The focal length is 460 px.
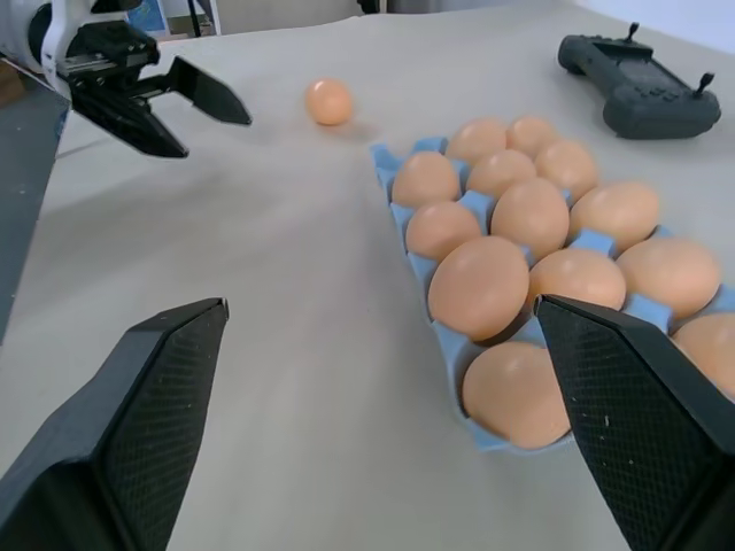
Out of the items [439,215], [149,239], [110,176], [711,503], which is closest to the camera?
[711,503]

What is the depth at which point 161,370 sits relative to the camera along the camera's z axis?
68 mm

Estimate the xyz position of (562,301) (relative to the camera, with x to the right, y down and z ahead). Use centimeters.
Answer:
(4.1, 0.6, 9.3)

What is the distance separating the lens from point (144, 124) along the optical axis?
30.0 cm

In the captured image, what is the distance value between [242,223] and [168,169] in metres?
0.104

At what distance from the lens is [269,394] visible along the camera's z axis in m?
0.207

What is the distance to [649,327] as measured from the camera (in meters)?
0.074

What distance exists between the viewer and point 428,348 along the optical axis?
0.745 feet

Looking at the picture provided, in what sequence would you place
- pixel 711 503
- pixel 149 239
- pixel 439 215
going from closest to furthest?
pixel 711 503 → pixel 439 215 → pixel 149 239

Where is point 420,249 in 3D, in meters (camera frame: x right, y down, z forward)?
(0.030, -0.012, 0.230)

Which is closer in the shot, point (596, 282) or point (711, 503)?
point (711, 503)

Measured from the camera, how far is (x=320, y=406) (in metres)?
0.202

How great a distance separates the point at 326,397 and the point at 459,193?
0.151m

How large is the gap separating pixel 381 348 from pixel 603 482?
0.154m

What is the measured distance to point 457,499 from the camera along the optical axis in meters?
0.171

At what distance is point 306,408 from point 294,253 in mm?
110

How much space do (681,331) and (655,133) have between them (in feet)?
0.879

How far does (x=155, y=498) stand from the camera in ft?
0.216

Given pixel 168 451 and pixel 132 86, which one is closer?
pixel 168 451

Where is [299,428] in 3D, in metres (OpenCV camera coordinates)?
(-0.027, 0.067, 0.194)

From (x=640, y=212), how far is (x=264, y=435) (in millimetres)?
219

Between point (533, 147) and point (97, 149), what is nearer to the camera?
point (533, 147)

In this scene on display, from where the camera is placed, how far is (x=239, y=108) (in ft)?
1.209
